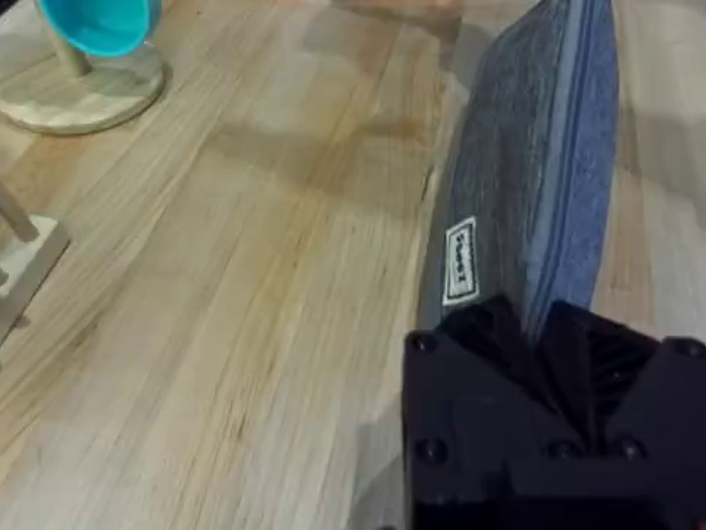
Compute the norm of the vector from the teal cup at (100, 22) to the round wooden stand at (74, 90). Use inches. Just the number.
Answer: 1.9
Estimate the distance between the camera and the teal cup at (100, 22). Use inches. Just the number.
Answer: 12.5
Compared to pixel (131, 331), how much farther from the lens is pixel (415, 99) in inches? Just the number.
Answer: 4.3
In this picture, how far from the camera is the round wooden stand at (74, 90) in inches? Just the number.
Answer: 13.5
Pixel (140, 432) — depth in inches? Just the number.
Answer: 9.2
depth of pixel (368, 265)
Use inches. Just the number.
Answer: 11.3
